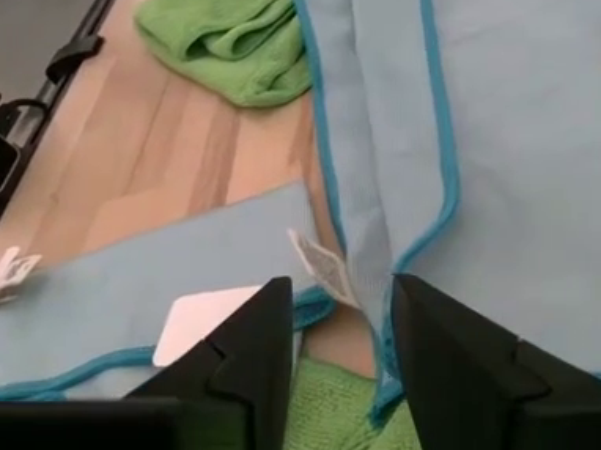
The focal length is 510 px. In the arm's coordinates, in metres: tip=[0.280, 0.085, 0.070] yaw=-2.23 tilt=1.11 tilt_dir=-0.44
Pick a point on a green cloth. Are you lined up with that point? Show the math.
Green cloth: at (217, 24)
Going straight down, the gripper lands at: (425, 413)
Offset right in the image ≈ -0.091 m
Offset up in the image ≈ 0.264 m
Image right, in the arm's axes = (cos(yaw), sin(yaw)) = (cos(-2.23), sin(-2.23)) = (-0.612, -0.790)
Image up, in the arm's axes = (-sin(yaw), cos(yaw)) = (0.790, -0.612)
Move = offset right * image right + offset up * image up = -0.091 * (-0.612, -0.790) + 0.264 * (0.790, -0.612) = (0.264, -0.090) m
Goal = tip + move = (0.280, 0.085) + (0.264, -0.090) = (0.544, -0.005) m
Length of the move = sqrt(0.264^2 + (-0.090)^2) = 0.279 m
Lined up (within 0.02 m)? 0.279 >= 0.02, so no
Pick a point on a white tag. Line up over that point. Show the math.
White tag: at (326, 266)
Going straight down, the gripper lands at: (425, 413)
Offset right in the image ≈ -0.023 m
Offset up in the image ≈ 0.049 m
Image right, in the arm's axes = (cos(yaw), sin(yaw)) = (cos(-2.23), sin(-2.23)) = (-0.612, -0.790)
Image up, in the arm's axes = (-sin(yaw), cos(yaw)) = (0.790, -0.612)
Move = offset right * image right + offset up * image up = -0.023 * (-0.612, -0.790) + 0.049 * (0.790, -0.612) = (0.053, -0.012) m
Goal = tip + move = (0.280, 0.085) + (0.053, -0.012) = (0.333, 0.073) m
Length of the move = sqrt(0.053^2 + (-0.012)^2) = 0.054 m
Lined up to begin with (within 0.02 m)? 0.054 >= 0.02, so no
